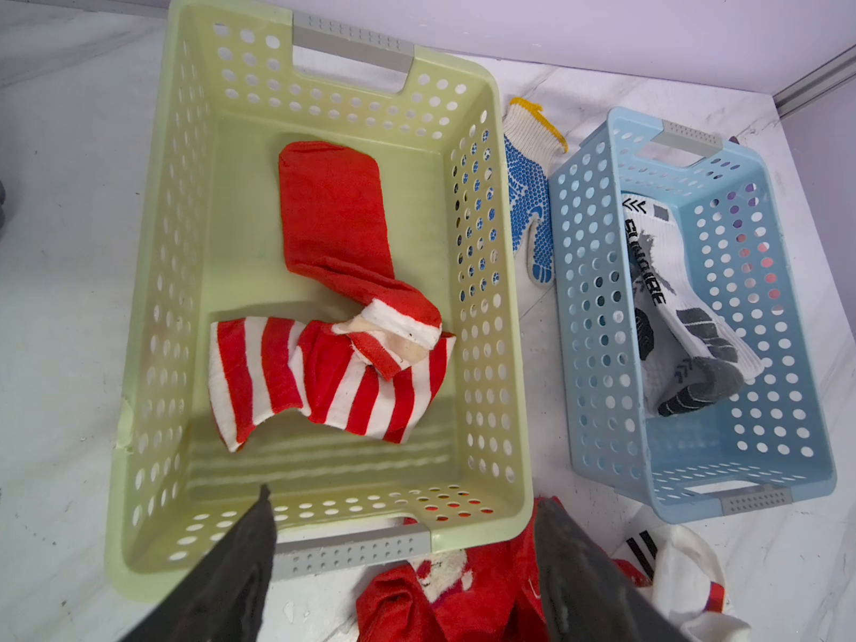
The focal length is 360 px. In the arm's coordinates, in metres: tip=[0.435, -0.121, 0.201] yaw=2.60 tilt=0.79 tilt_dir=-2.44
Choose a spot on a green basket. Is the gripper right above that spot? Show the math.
Green basket: pixel (148, 278)
Where the gripper would land: (336, 457)
Gap right in the picture ≈ -0.102 m
Gap up in the picture ≈ 0.086 m
Picture right, in the arm's axes = (cos(yaw), sin(yaw)) = (cos(2.60), sin(2.60)) = (-0.857, 0.516)
Picture up, in the arm's axes = (-sin(yaw), cos(yaw)) = (-0.516, -0.857)
Move = gap right × picture right + gap up × picture up = -0.102 × (-0.857, 0.516) + 0.086 × (-0.516, -0.857) = (0.043, -0.126) m
Goal = tip + move = (0.435, -0.121) + (0.043, -0.126) = (0.478, -0.247) m
Length of the move = √(0.043² + (-0.126)²) = 0.133 m
Lined up (within 0.02 m)? 0.133 ≥ 0.02, so no
